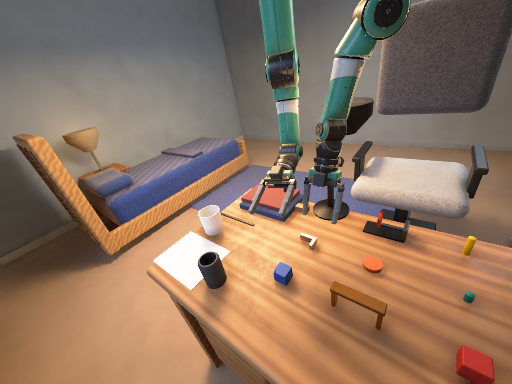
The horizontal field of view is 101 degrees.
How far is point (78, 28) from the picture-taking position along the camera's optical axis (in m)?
2.342

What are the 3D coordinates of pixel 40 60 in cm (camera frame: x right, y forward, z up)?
(-220.4, 216.8, 134.5)

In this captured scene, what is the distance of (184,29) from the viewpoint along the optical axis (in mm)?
3257

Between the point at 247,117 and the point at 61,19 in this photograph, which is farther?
the point at 247,117

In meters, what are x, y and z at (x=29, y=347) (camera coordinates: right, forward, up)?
(-1.474, 1.379, -1.012)

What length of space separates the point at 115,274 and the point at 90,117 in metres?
1.950

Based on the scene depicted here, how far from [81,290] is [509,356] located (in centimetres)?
236.3

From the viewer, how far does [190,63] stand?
343.5 cm

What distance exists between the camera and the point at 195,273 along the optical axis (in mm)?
699

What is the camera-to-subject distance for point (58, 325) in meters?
1.481

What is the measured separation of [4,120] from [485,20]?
367.6cm

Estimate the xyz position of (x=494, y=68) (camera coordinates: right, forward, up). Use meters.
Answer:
(1.186, 1.054, 0.614)

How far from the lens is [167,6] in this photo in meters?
3.009

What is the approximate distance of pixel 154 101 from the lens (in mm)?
3109

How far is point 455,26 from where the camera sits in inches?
41.52

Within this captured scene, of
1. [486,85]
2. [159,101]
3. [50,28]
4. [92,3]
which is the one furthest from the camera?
[159,101]

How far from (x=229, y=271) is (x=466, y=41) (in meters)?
1.563

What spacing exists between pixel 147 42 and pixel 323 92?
2.590 metres

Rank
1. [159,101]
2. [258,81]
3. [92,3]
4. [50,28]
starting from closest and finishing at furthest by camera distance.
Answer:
1. [50,28]
2. [92,3]
3. [159,101]
4. [258,81]

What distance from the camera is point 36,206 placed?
2.344 m

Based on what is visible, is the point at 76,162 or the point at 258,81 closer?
the point at 76,162

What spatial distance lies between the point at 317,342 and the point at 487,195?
2320 millimetres

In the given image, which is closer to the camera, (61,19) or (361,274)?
(361,274)
